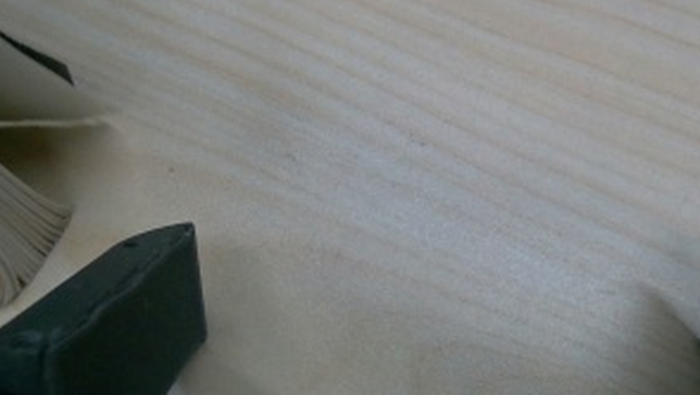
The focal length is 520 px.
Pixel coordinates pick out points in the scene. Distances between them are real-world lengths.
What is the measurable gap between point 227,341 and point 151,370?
1.19 inches

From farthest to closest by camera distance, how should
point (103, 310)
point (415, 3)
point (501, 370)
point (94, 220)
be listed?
point (415, 3) > point (94, 220) > point (501, 370) > point (103, 310)

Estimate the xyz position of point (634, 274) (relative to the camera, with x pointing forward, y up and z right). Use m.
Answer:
(0.103, -0.016, 0.060)

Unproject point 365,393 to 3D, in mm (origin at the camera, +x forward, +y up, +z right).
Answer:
(97, -37, 3)

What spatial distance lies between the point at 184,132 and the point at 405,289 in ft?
0.21

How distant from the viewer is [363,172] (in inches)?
4.70

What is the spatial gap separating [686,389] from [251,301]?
0.09m

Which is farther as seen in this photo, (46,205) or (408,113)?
(408,113)

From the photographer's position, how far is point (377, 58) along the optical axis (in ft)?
0.44

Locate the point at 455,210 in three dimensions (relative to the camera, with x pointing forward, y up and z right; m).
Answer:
(0.113, -0.003, 0.024)

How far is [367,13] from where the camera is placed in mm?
143

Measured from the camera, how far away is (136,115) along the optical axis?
13.2 centimetres

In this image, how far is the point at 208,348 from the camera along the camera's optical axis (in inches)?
4.09

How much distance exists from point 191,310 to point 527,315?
0.06 metres

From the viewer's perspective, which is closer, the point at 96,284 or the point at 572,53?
the point at 96,284

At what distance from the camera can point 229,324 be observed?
0.11 meters

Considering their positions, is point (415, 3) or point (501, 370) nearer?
point (501, 370)

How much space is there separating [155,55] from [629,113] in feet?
0.40

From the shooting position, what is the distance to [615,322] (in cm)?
9.9

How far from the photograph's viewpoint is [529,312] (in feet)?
0.33

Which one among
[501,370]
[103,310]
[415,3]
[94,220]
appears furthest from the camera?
[415,3]

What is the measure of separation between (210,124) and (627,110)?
0.335 feet

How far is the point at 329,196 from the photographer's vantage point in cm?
11.7
